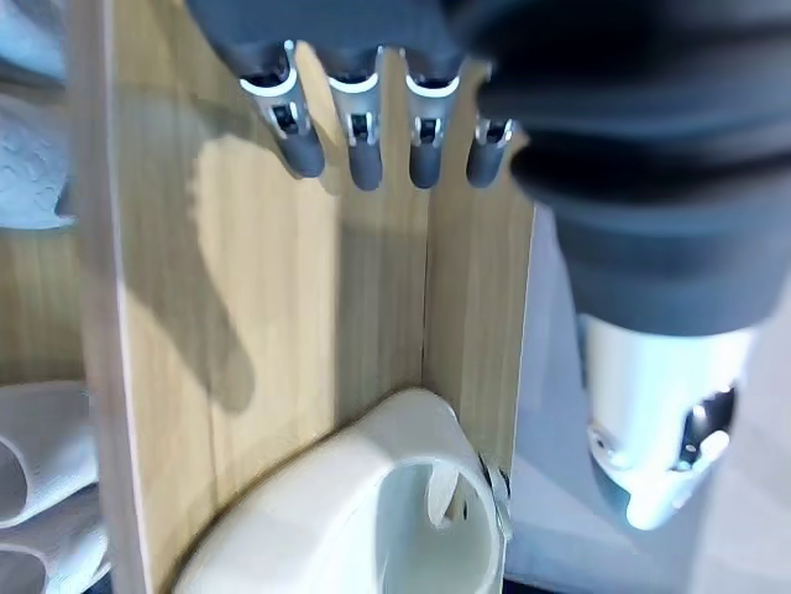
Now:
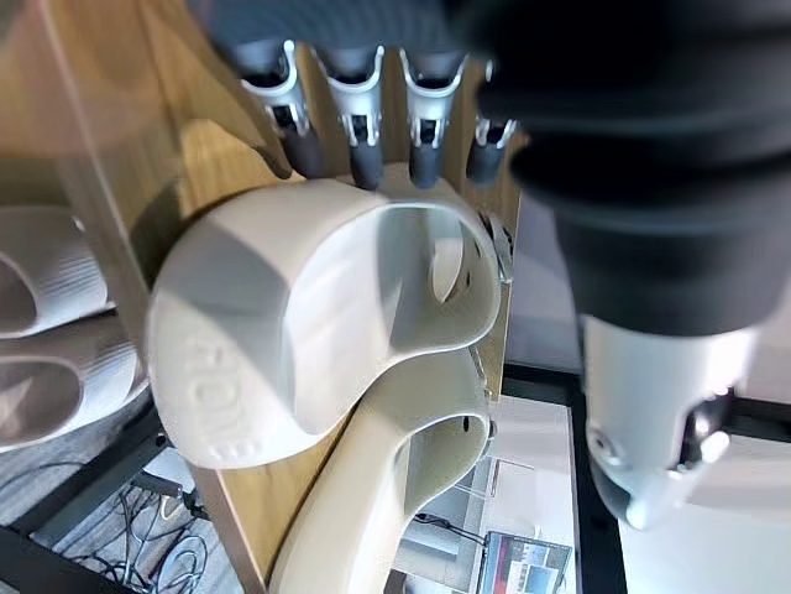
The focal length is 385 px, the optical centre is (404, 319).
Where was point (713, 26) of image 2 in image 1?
on the gripper
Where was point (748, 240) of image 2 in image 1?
on the gripper
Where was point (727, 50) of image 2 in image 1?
on the gripper
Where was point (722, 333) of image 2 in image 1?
on the gripper
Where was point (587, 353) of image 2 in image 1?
on the gripper
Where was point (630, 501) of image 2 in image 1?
on the gripper
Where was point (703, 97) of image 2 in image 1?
on the gripper
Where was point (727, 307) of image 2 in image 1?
on the gripper
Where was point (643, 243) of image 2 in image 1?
on the gripper
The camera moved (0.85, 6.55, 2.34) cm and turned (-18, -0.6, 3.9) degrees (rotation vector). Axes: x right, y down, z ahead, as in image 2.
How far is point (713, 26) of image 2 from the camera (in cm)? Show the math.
Same point in image 1: it moves with the camera, so can't triangulate
Depth ≈ 4.4 cm
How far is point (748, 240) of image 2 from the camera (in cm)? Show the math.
Same point in image 1: it moves with the camera, so can't triangulate
Depth ≈ 6.2 cm
